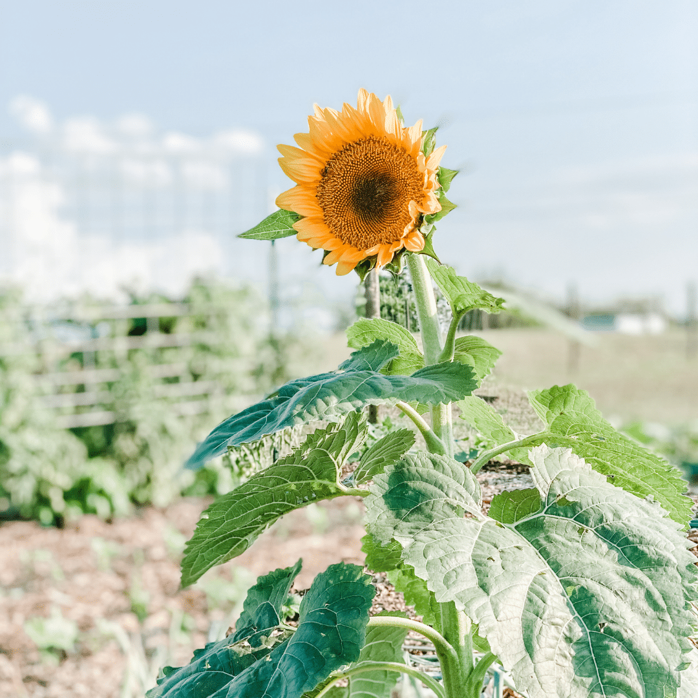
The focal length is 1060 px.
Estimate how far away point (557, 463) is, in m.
0.856
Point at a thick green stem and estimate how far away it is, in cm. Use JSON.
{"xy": [430, 340], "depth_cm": 92.2}
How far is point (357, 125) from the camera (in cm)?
91.2
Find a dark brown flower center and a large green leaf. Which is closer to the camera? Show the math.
Dark brown flower center: at (370, 192), depth ≈ 91.2 cm
Large green leaf: at (337, 396), depth ≈ 77.8 cm
Compare the depths: 77.8 < 91.2
Closer to the camera: large green leaf
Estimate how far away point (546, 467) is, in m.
0.851
